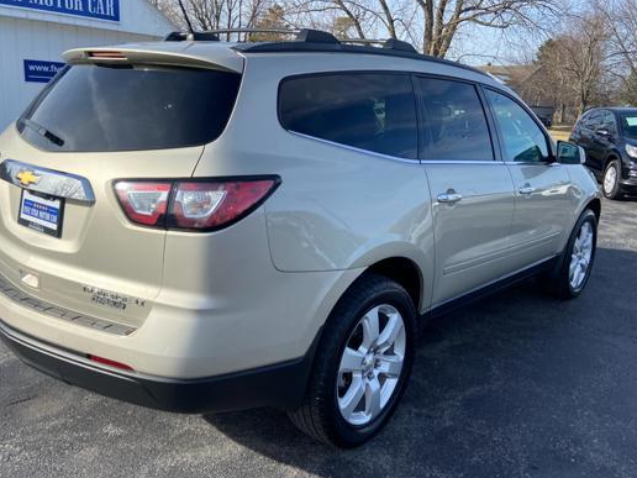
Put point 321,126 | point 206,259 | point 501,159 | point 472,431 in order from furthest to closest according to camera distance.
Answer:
point 501,159
point 472,431
point 321,126
point 206,259

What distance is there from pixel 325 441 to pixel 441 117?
184 centimetres

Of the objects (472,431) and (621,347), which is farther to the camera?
(621,347)

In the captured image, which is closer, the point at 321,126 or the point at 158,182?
the point at 158,182

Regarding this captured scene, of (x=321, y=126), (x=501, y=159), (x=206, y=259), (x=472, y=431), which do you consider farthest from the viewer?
(x=501, y=159)

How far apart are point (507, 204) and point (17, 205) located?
275 centimetres

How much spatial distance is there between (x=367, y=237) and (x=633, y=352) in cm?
262

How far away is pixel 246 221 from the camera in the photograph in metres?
2.14

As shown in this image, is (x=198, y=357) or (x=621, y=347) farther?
(x=621, y=347)

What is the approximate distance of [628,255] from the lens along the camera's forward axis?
23.0 ft

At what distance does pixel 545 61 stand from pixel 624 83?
11.4 meters

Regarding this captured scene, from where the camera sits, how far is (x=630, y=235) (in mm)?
8143

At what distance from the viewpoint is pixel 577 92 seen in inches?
1571

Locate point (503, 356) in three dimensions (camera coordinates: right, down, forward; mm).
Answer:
(1202, 764, 3993)

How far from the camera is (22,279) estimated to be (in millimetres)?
2523

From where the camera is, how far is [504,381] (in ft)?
11.9

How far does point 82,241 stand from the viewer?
7.42ft

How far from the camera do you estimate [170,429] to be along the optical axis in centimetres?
294

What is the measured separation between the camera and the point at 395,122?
3.06 metres

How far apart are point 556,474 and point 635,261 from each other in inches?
186

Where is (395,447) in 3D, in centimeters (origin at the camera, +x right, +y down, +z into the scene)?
(36, 99, 289)

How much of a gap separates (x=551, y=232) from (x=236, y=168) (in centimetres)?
317

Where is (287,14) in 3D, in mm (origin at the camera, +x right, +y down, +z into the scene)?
(-787, -5618, 15331)
